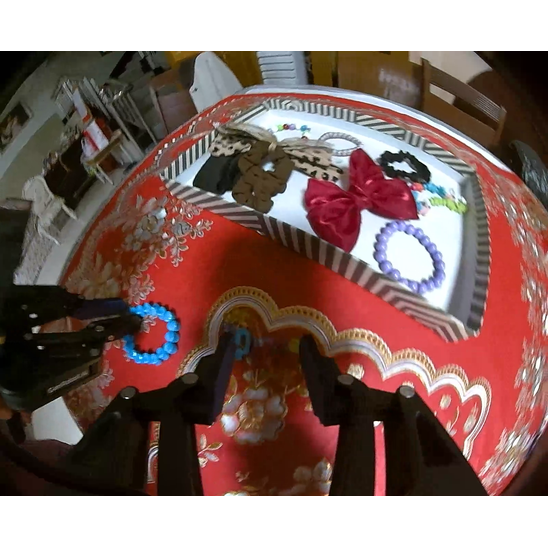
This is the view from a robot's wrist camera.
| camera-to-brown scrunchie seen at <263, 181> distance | 17.8 centimeters |
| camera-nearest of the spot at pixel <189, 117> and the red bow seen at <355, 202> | the red bow seen at <355, 202> |
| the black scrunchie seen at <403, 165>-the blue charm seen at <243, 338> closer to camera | the blue charm |
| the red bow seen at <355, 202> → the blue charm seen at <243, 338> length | 14.2 centimeters |
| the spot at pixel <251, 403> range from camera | 13.2 centimeters |
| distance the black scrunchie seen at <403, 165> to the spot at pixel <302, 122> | 16.8 centimeters |
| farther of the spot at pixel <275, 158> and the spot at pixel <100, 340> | the spot at pixel <275, 158> |
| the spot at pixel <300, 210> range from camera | 18.2 centimeters |
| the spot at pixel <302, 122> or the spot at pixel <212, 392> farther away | the spot at pixel <302, 122> |
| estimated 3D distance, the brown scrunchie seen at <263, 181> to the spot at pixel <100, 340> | 19.1 centimeters |
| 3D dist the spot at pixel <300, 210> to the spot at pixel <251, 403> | 16.6 centimeters |
